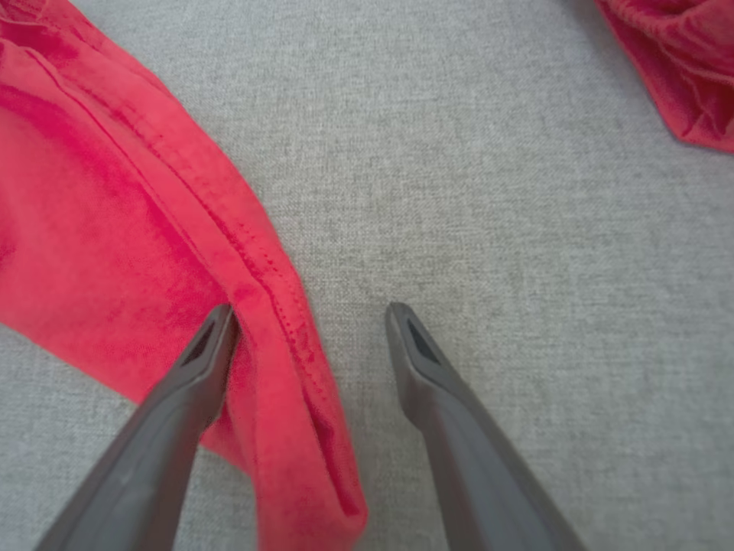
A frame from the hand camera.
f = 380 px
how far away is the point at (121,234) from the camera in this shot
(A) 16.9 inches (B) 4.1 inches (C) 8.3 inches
B
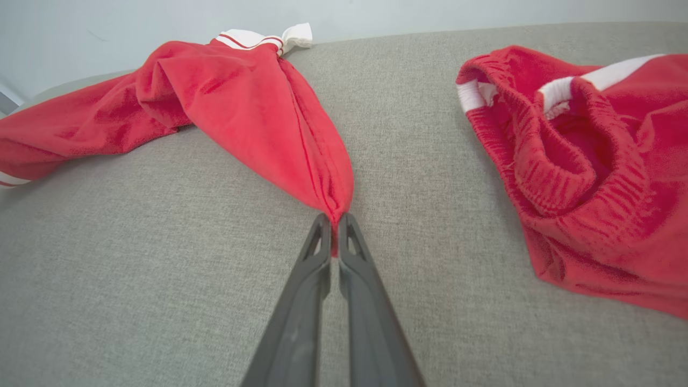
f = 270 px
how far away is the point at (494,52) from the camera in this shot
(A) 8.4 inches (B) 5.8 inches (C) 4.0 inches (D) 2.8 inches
B
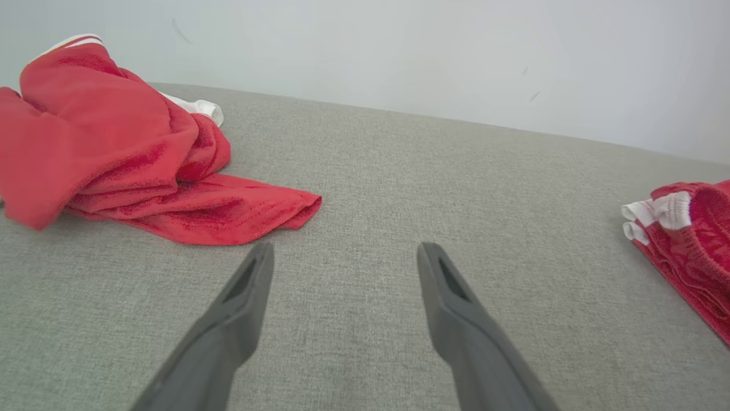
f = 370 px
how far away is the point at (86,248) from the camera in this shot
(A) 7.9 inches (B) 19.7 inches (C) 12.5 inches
A
